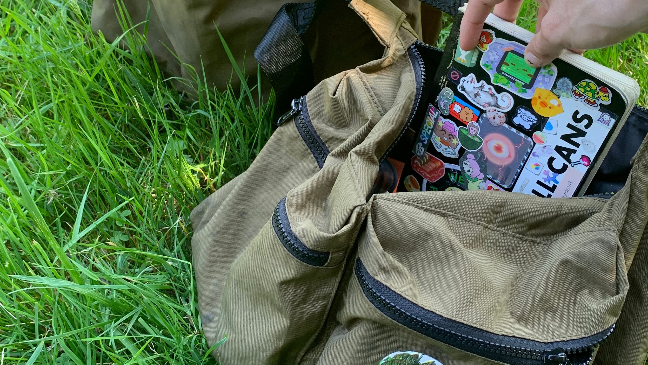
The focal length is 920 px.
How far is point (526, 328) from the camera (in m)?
0.576
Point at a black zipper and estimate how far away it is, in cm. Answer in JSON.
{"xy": [484, 339], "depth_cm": 56.7}
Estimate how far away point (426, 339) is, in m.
0.583
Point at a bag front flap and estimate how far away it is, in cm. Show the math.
Position in the image: (497, 266)
Endpoints: (361, 242), (627, 285)
Size in the image = sqrt((627 - 361)**2 + (285 - 242)**2) = 269 px
Actual size ~ 17.4 cm
Depth = focal length * actual size / size in the image = 920 * 17.4 / 269 = 59.5 cm
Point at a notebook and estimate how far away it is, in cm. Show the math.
Position in the image: (514, 119)
Endpoints: (401, 156), (636, 100)
Size in the image = sqrt((636 - 401)**2 + (156 - 100)**2) = 242 px
Actual size ~ 17.5 cm
Depth = focal length * actual size / size in the image = 920 * 17.5 / 242 = 66.5 cm
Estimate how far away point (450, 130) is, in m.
0.709
